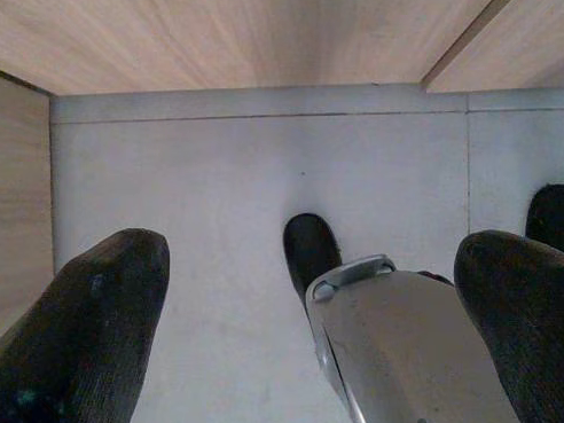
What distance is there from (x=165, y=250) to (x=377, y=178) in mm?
555

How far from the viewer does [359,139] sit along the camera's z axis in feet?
2.070

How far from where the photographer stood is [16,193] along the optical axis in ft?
1.813

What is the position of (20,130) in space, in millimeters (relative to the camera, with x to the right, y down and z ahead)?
(-312, -97, 554)

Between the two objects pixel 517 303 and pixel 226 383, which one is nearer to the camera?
pixel 517 303

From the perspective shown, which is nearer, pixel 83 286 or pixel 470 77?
pixel 83 286

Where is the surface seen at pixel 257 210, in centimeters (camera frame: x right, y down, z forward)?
(-3.4, -0.1, 64.2)

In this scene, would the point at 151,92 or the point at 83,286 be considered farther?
the point at 151,92

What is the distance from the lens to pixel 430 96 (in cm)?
62.3

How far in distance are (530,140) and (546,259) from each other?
621mm

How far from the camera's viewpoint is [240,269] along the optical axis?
646 millimetres

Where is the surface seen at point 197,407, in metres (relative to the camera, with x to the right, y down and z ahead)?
(-0.119, 0.279, 0.657)

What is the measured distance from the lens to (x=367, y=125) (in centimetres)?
63.0

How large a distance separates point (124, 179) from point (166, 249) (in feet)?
1.903

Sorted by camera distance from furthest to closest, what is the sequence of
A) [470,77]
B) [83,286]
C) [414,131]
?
1. [414,131]
2. [470,77]
3. [83,286]

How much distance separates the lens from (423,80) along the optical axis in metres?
0.595

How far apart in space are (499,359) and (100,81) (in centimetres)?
55.9

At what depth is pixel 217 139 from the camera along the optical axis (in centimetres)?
63.9

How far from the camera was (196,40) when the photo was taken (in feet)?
1.390

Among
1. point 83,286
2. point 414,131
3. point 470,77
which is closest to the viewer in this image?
point 83,286

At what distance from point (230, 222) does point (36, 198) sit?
25.0 cm

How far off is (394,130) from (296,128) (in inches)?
5.22

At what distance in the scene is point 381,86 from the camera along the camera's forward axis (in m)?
0.625
